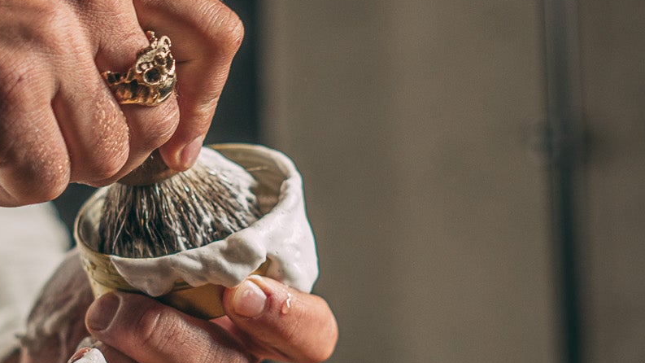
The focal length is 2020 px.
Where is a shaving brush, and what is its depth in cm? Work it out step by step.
Location: (174, 207)
Edge pixels: (94, 228), (254, 187)
Span in pixels = sqrt((254 - 94)^2 + (228 - 187)^2) = 165 px
True span ≈ 7.2 cm
Depth = focal length * true span / span in pixels = 2020 * 7.2 / 165 = 88.1 cm
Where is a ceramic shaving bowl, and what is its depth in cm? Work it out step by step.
Location: (180, 287)
Edge pixels: (91, 286), (290, 166)
Span in pixels = sqrt((290 - 91)^2 + (286 - 166)^2) = 232 px
True span ≈ 10.2 cm
Depth = focal length * true span / span in pixels = 2020 * 10.2 / 232 = 88.8 cm
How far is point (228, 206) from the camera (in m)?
0.883
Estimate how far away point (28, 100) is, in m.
0.771
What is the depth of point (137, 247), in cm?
87.5
